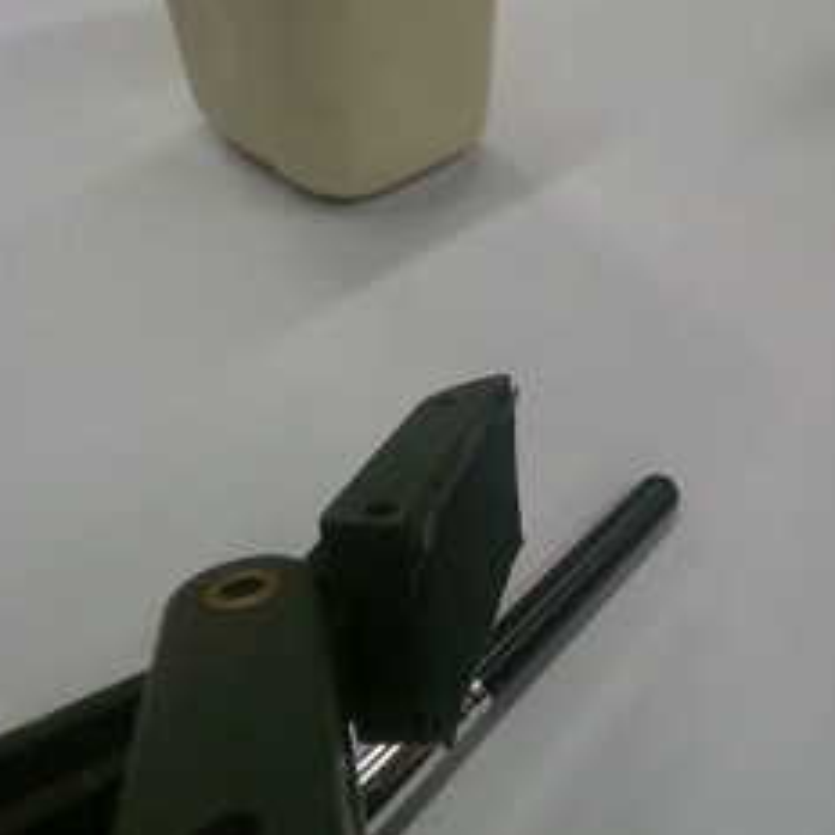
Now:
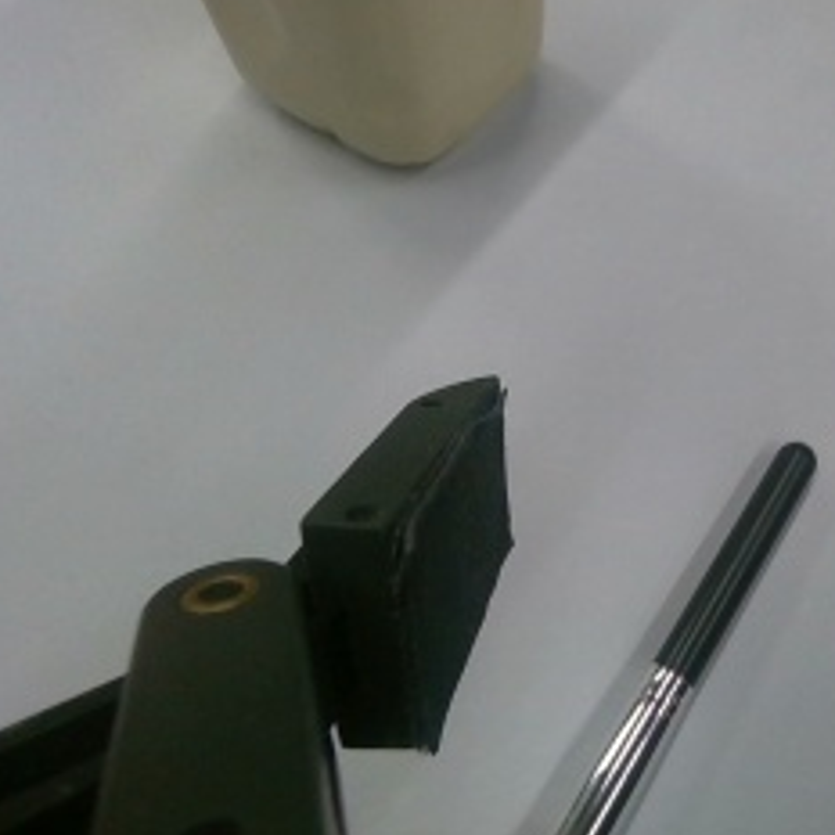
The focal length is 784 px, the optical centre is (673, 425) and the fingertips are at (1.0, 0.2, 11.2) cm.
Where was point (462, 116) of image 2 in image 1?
[392, 159]
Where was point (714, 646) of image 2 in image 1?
[523, 663]
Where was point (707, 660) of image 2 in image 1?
[513, 675]
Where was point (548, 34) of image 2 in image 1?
[492, 125]
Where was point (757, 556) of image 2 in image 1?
[592, 578]
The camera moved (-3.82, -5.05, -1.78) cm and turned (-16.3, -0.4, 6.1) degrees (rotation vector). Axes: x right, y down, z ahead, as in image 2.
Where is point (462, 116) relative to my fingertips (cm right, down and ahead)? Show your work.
In image 1: (392, 159)
Lens distortion: small
Corrected for the turn = (392, 159) rotated by (16.3, 0.4, -6.1) degrees = (313, -84)
Shift in y = -84 - 116 = -200 px
Pixels from centre = -84 - 425 = -509 px
Depth = (focal length · move down - pixels from centre · move ahead) / shift = (784 · (-5.05) - (-509) · (-1.78)) / (-200) = (-3959.2 - 906.02) / (-200) = -4865.22 / (-200) = 24.3 cm
Right of the camera = (x - centre x) · depth / focal length = (462 - 673) · 24.3 / 784 = -6.5 cm
Down from the camera = (y - centre y) · depth / focal length = (116 - 425) · 24.3 / 784 = -9.6 cm
From the fingertips = (right, down, depth) - fingertips = (-6.5, -9.6, 24.3) - (1.0, 0.2, 11.2) = (-7.5, -9.8, 13.1) cm
Between the fingers? no
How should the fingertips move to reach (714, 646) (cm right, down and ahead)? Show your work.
In image 1: (523, 663)
Lens distortion: small
Corrected for the turn = (523, 663) rotated by (16.3, 0.4, -6.1) degrees = (549, 447)
Shift in y = 447 - 646 = -199 px
Pixels from centre = 447 - 425 = 22 px
Depth = (focal length · move down - pixels from centre · move ahead) / shift = (784 · (-5.05) - 22 · (-1.78)) / (-199) = (-3959.2 - (-39.16)) / (-199) = -3920.04 / (-199) = 19.7 cm
Right of the camera = (x - centre x) · depth / focal length = (714 - 673) · 19.7 / 784 = 1.0 cm
Down from the camera = (y - centre y) · depth / focal length = (646 - 425) · 19.7 / 784 = 5.6 cm
From the fingertips = (right, down, depth) - fingertips = (1.0, 5.6, 19.7) - (1.0, 0.2, 11.2) = (0.0, 5.4, 8.5) cm
Between the fingers? no
